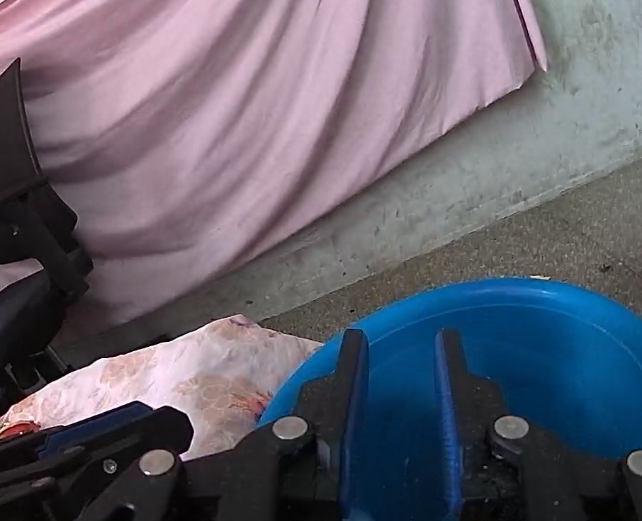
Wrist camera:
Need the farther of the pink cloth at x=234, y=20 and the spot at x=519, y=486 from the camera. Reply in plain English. I think the pink cloth at x=234, y=20.
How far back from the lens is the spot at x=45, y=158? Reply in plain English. That's 95.5 cm.
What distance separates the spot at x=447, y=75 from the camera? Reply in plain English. That's 94.9 cm.
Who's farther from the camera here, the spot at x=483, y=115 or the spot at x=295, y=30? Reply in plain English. It would be the spot at x=483, y=115.
